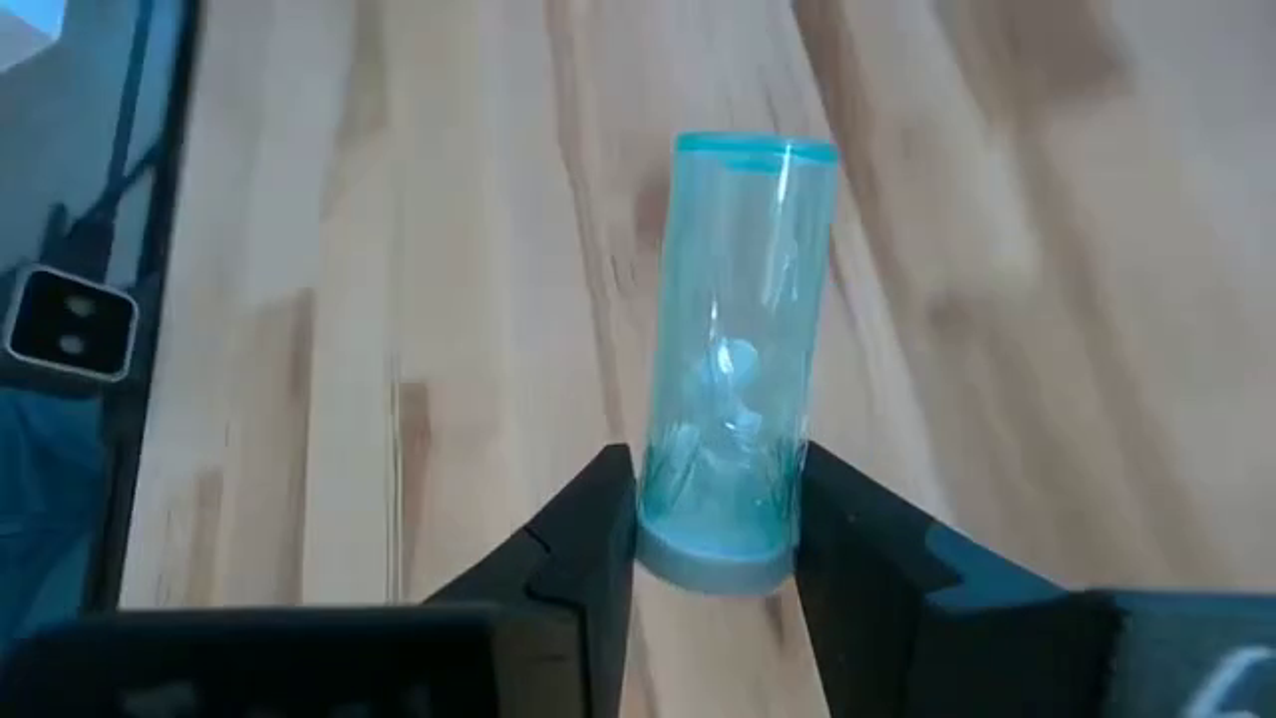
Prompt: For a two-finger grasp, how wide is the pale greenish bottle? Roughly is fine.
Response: 0.02 meters.

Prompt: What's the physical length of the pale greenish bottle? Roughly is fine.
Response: 0.06 meters.

